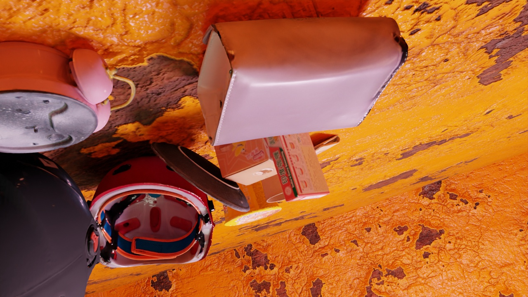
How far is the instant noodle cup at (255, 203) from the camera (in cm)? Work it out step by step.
Endpoints: (224, 223), (281, 208)
Physical size ≈ 13.8 cm
Size in pixels = √((281 - 224)² + (223 - 208)²) = 59 px
Focal length ≈ 380 px
Distance from the camera = focal length · physical size / size in pixels = 380 · 13.8 / 59 = 88.9 cm
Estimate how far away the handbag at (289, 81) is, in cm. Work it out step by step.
Endpoints: (199, 74), (406, 57)
Physical size ≈ 22.8 cm
Size in pixels = √((406 - 199)² + (74 - 57)²) = 208 px
Distance from the camera = focal length · physical size / size in pixels = 380 · 22.8 / 208 = 41.7 cm
